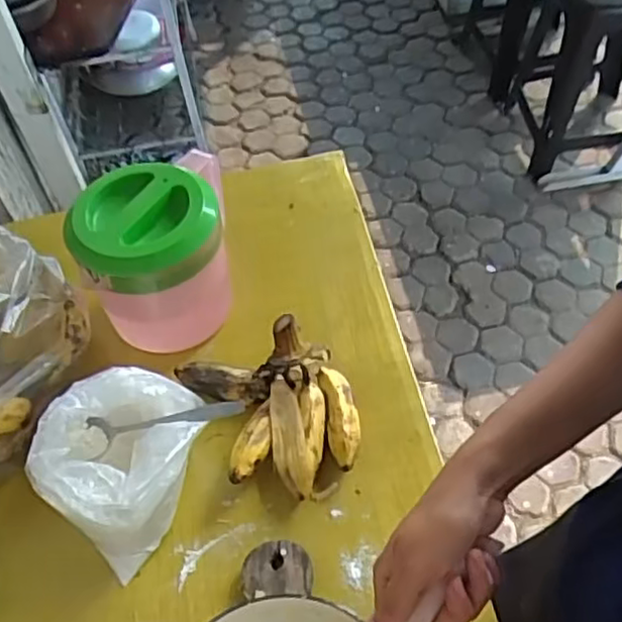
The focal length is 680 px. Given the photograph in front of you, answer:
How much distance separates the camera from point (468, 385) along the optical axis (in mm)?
1509

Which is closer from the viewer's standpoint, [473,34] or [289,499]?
[289,499]

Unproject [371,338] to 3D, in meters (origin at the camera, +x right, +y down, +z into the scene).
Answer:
(0.061, 0.028, 0.689)

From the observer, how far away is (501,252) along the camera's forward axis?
5.675 ft

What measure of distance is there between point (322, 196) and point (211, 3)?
1.985m

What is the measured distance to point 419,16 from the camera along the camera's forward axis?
2.403m

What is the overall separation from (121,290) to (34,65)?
0.724 m

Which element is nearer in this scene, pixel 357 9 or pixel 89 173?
pixel 89 173

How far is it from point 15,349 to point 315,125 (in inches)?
64.52

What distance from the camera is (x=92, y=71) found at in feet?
6.542

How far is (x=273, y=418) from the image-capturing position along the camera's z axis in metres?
0.612

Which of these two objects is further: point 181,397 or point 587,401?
point 181,397

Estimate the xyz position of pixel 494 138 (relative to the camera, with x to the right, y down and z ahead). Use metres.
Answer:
(0.539, -0.506, 2.002)

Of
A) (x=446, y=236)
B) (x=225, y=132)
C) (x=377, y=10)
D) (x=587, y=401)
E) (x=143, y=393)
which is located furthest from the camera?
(x=377, y=10)

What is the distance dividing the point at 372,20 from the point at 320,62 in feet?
1.082

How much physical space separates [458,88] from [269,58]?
64.4 centimetres

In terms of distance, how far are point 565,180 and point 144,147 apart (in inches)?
45.52

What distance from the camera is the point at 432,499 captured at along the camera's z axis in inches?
15.43

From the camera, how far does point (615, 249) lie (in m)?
1.703

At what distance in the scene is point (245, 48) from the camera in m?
2.317

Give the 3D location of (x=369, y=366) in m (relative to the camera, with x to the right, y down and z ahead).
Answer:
(0.057, 0.054, 0.667)

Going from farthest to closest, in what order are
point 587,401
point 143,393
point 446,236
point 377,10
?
point 377,10 → point 446,236 → point 143,393 → point 587,401

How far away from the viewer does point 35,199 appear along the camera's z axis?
1.224 meters
